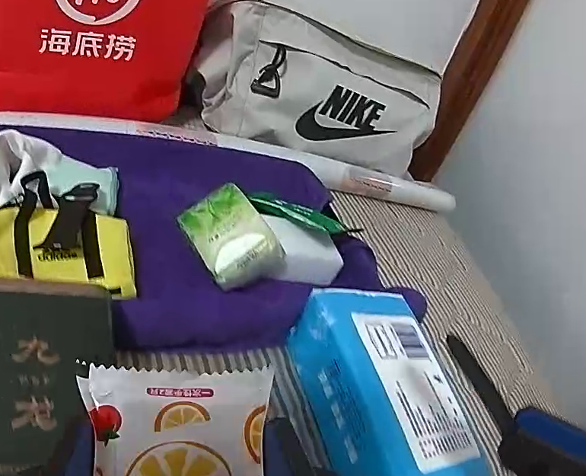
<question>Checking: how far is the point at (409,321) from my camera right now?</question>
<answer>Around 33 cm.</answer>
<question>Estimate the distance between the camera and the point at (312,253).</question>
<answer>Around 38 cm.</answer>
<question>What's the 3D distance the point at (215,348) to the point at (409,321)?</question>
<answer>Around 14 cm.</answer>
<question>Identify the one closer to the camera: the point at (482,322) or the point at (215,348).</question>
<answer>The point at (215,348).</answer>
<question>From this vantage point, how far off is the point at (412,247)?</question>
<answer>Around 57 cm.</answer>
<question>Is the point at (110,399) at less than 20 cm from the camera? (yes/no)</question>
<answer>Yes.</answer>
<question>Distance between the point at (312,253) and the point at (482,322) please</question>
<answer>Around 26 cm.</answer>
